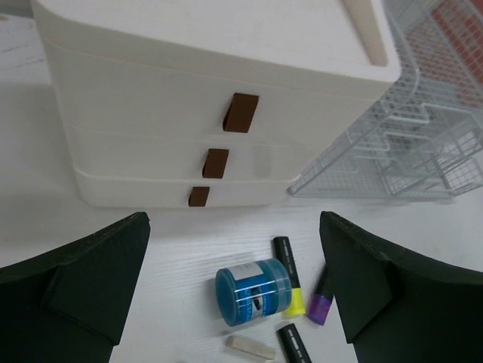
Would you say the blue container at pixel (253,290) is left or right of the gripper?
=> right
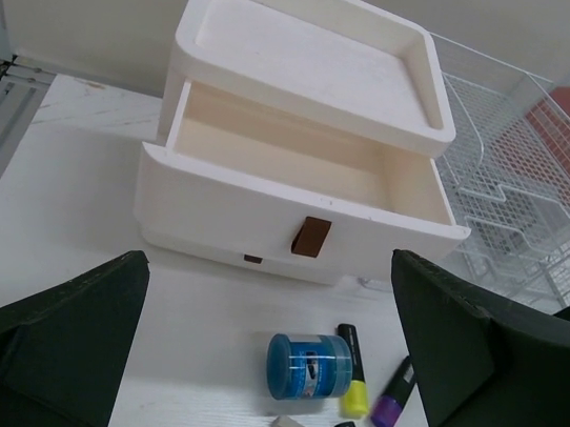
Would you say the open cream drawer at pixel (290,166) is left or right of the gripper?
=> right
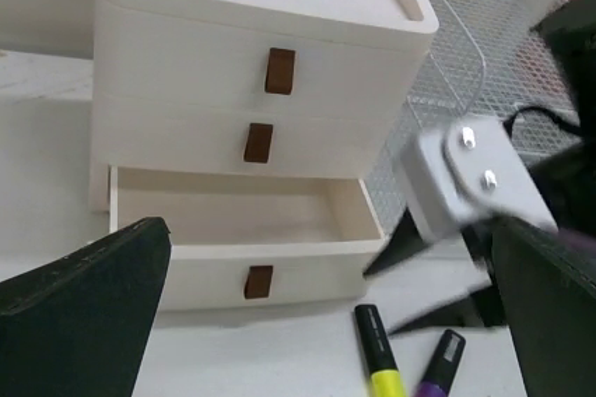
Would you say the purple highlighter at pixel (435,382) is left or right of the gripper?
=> right
